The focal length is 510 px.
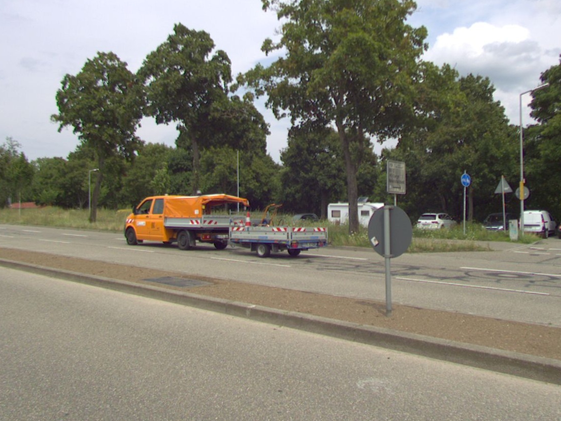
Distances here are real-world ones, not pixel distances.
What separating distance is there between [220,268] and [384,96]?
34.2ft

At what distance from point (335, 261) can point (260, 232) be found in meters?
2.40

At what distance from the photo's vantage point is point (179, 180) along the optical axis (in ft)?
209

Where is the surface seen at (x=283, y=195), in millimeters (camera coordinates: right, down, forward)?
(279, -1644, 55834)

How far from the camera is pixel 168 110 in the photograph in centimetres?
2820

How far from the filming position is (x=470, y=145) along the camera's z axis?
3649 centimetres

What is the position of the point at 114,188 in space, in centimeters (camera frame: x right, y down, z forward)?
(-2394, -313, 7354)

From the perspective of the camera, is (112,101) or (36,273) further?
(112,101)

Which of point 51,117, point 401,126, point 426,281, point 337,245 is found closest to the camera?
point 426,281

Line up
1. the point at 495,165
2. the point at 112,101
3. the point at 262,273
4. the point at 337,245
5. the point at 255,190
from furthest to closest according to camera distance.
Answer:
the point at 255,190 → the point at 495,165 → the point at 112,101 → the point at 337,245 → the point at 262,273

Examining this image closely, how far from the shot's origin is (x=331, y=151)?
44.8m

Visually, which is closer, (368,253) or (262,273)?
(262,273)

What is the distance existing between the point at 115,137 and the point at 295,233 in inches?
953

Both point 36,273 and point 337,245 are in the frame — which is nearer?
point 36,273

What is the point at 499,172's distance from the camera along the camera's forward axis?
36.4m

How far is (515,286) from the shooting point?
32.4ft

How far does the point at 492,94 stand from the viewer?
4212 centimetres

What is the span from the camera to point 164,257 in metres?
15.3

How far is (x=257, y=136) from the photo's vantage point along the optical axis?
28.5 metres

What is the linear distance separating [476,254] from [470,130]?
19.8 m

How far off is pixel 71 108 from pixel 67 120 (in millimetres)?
2113

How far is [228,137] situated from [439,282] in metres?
21.4

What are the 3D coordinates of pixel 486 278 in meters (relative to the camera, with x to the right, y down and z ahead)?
(4.52, 1.44, 11.07)
